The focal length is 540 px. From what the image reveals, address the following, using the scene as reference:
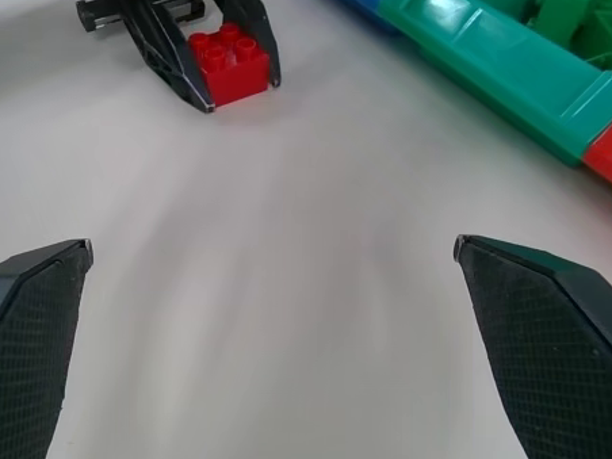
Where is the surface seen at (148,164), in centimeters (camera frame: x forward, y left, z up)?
(21.7, 6.6, 2.7)

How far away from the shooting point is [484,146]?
0.236 metres

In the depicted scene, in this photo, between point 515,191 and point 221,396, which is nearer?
point 221,396

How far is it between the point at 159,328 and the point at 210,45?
0.142 metres

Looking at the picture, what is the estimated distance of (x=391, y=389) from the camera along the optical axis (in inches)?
6.32

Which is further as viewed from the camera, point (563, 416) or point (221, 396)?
point (221, 396)

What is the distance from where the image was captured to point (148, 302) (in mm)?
174

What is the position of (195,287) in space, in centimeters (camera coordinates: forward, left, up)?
(17.9, 3.8, -2.0)

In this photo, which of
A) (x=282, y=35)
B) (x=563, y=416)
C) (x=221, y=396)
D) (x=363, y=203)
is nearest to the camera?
(x=563, y=416)

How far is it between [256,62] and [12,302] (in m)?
0.195

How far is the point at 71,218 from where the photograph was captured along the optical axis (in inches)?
7.70

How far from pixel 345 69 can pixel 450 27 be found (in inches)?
2.14

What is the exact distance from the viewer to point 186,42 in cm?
23.9

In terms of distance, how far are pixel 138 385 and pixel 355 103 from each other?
0.160 meters

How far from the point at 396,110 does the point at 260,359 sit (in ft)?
0.458

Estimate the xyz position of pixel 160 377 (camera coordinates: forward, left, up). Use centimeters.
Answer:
(15.7, 4.4, -4.4)

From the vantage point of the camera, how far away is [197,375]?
159mm

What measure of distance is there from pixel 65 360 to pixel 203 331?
8.5 centimetres

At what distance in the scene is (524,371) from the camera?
0.084 meters

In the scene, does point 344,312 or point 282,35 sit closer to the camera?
point 344,312

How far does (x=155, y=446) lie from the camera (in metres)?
0.144

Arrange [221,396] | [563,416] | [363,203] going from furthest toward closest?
[363,203]
[221,396]
[563,416]

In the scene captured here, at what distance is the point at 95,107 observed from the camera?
0.239 meters
